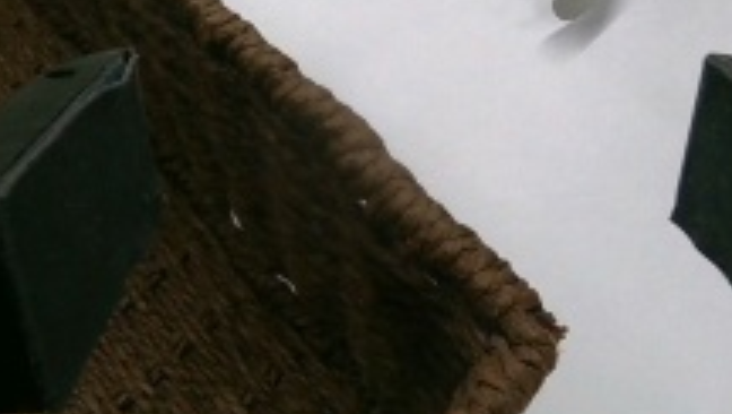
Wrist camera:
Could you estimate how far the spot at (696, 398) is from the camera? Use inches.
The depth is 9.0 inches.

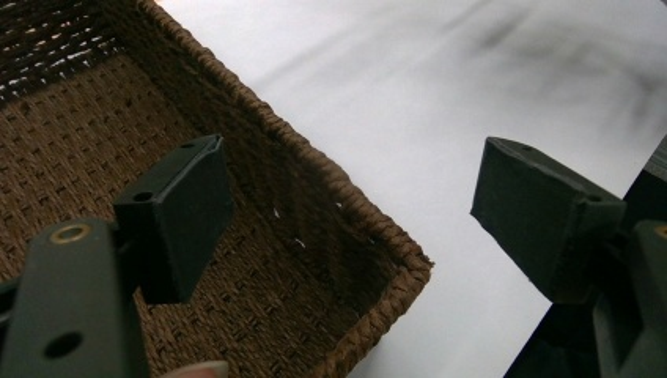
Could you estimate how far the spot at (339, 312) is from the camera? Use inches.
The depth is 8.5 inches.

